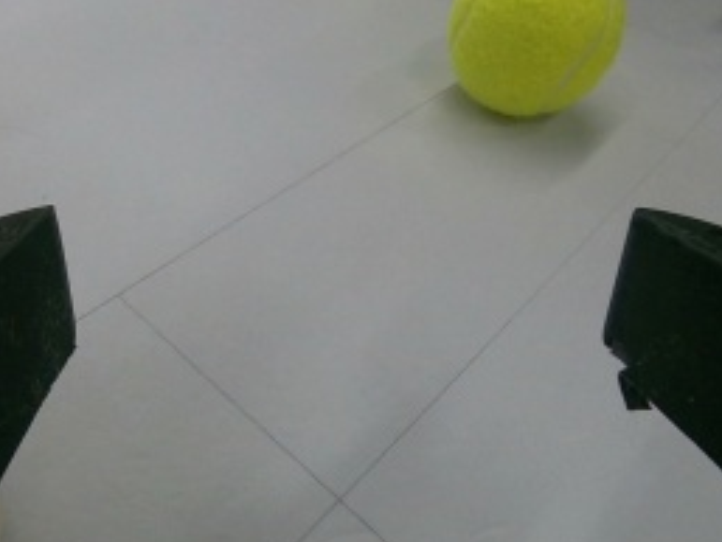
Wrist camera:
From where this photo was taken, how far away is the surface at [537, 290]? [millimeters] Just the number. 196
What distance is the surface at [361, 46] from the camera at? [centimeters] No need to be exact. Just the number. 30
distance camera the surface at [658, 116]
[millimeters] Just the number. 280
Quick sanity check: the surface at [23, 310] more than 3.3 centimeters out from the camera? yes
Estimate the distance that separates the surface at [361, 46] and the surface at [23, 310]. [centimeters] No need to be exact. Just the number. 26
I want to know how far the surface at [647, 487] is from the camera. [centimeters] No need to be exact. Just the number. 15
